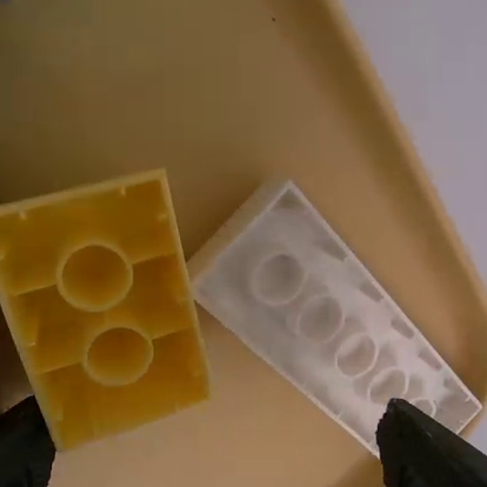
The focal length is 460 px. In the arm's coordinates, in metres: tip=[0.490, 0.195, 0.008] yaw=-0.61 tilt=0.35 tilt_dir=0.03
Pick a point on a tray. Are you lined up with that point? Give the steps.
Tray: at (229, 79)
Where the gripper would land: (187, 371)
Offset right in the image ~ 0.010 m
Offset up in the image ~ 0.069 m
Image right, in the arm's axes = (cos(yaw), sin(yaw)) = (cos(-0.61), sin(-0.61)) = (0.820, -0.573)
Image up, in the arm's axes = (-sin(yaw), cos(yaw)) = (0.573, 0.820)
Move = offset right * image right + offset up * image up = 0.010 * (0.820, -0.573) + 0.069 * (0.573, 0.820) = (0.048, 0.051) m
Target = tip + move = (0.490, 0.195) + (0.048, 0.051) = (0.538, 0.246) m
Distance to move = sqrt(0.048**2 + 0.051**2) = 0.070 m
Lined up (within 0.02 m)? 0.070 >= 0.02, so no
